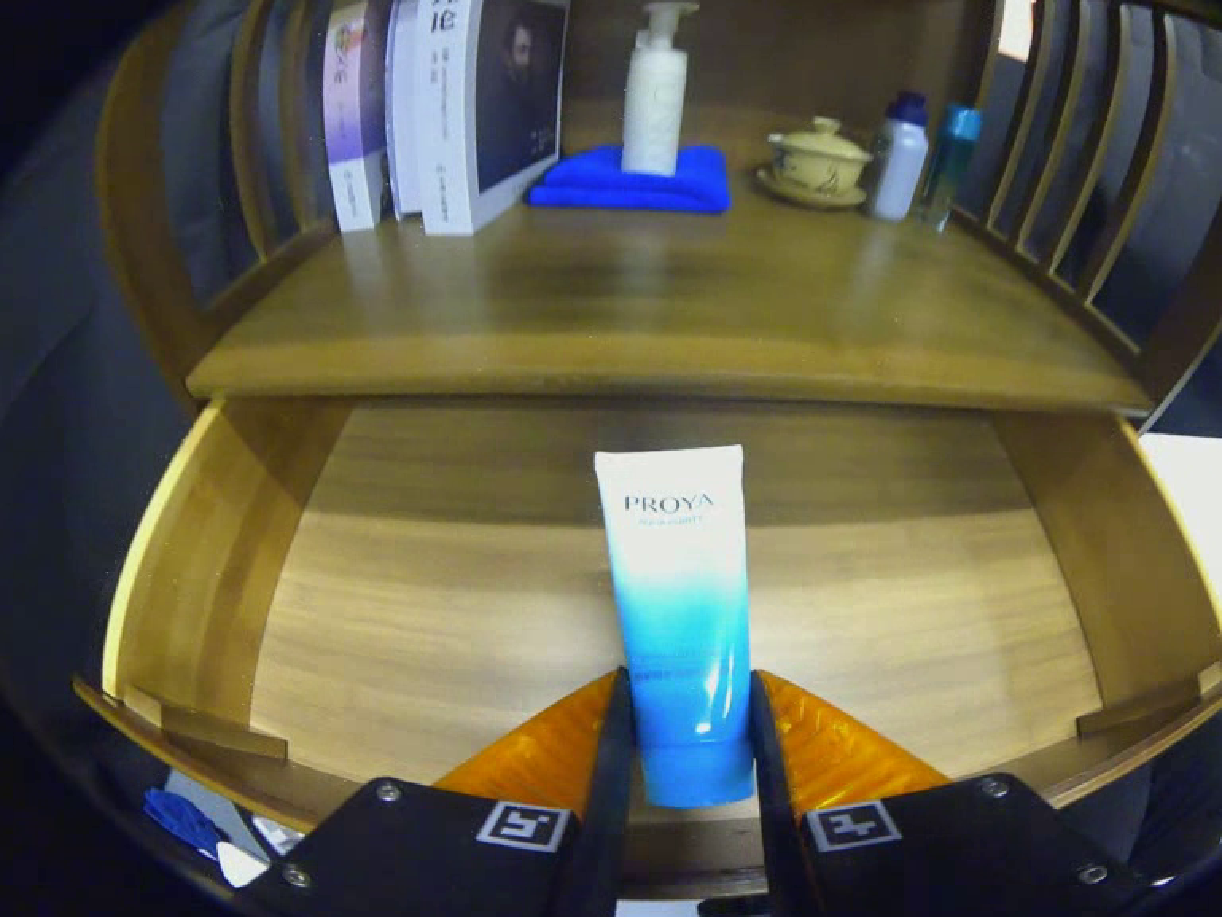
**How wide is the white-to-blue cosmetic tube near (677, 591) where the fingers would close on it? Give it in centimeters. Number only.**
3.4

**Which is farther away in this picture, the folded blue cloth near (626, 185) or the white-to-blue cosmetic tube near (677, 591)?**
folded blue cloth

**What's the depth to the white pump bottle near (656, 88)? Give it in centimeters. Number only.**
27.4

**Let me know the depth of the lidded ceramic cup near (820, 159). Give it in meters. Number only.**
0.312

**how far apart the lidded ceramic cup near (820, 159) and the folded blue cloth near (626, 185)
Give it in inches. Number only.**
5.6

